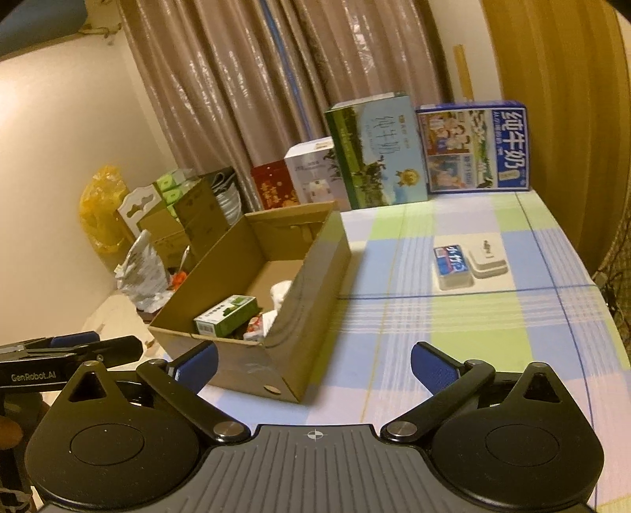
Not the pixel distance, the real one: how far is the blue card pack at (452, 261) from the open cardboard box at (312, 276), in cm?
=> 24.0 cm
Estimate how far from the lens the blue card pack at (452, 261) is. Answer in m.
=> 0.460 m
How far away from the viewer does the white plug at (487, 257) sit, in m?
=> 0.439 m
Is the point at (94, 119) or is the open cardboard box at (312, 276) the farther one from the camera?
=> the point at (94, 119)
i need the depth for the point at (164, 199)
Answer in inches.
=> 59.6 in
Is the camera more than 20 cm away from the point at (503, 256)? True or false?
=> true
